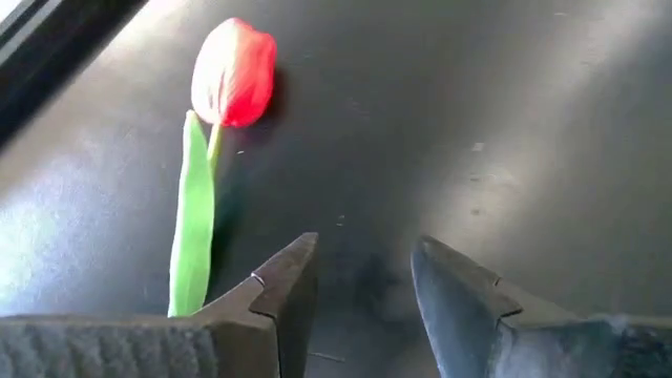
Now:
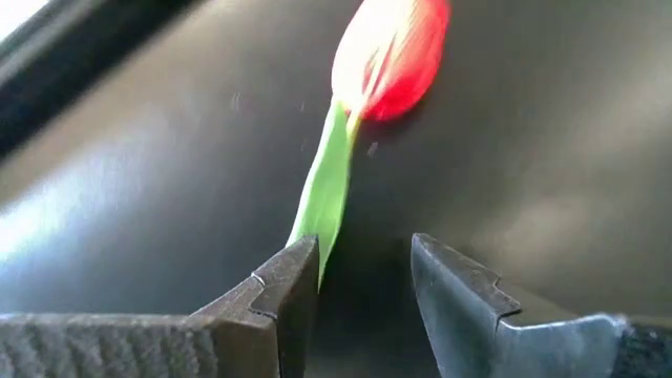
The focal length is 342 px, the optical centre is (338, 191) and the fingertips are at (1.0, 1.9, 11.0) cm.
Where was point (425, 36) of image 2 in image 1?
[250, 61]
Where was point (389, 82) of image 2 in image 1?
[228, 99]
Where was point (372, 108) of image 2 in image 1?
[224, 120]
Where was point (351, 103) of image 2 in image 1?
[208, 117]
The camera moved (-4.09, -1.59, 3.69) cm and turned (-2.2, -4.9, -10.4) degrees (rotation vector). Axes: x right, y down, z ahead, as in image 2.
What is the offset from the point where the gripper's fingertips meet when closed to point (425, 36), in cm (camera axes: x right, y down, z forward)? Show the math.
In image 1: (250, 61)
Lens distortion: small
Without the rotation = (250, 61) rotated by (2.2, 4.9, 10.4) degrees = (305, 37)
Shift in x = 305 - 425 = -120 px
Pixels from centre = 305 - 338 = -33 px
Depth = (focal length * move right - pixels from centre * move ahead) / shift = (342 * (-4.09) - (-33) * 3.69) / (-120) = (-1398.78 - (-121.77)) / (-120) = -1277.01 / (-120) = 10.6 cm
Right of the camera = (x - centre x) * depth / focal length = (425 - 338) * 10.6 / 342 = 2.7 cm
Down from the camera = (y - centre y) * depth / focal length = (36 - 191) * 10.6 / 342 = -4.8 cm
From the fingertips = (right, down, depth) - fingertips = (2.7, -4.8, 10.6) - (1.0, 1.9, 11.0) = (1.7, -6.7, -0.4) cm
Is that point where the fingertips would close? no
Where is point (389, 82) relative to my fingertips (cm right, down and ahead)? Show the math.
In image 1: (228, 99)
Lens distortion: small
Without the rotation = (228, 99) rotated by (2.2, 4.9, 10.4) degrees = (277, 71)
Shift in x = 277 - 389 = -112 px
Pixels from centre = 277 - 338 = -61 px
Depth = (focal length * move right - pixels from centre * move ahead) / shift = (342 * (-4.09) - (-61) * 3.69) / (-112) = (-1398.78 - (-225.09)) / (-112) = -1173.69 / (-112) = 10.5 cm
Right of the camera = (x - centre x) * depth / focal length = (389 - 338) * 10.5 / 342 = 1.6 cm
Down from the camera = (y - centre y) * depth / focal length = (82 - 191) * 10.5 / 342 = -3.3 cm
From the fingertips = (right, down, depth) - fingertips = (1.6, -3.3, 10.5) - (1.0, 1.9, 11.0) = (0.6, -5.2, -0.5) cm
Is that point where the fingertips would close? no
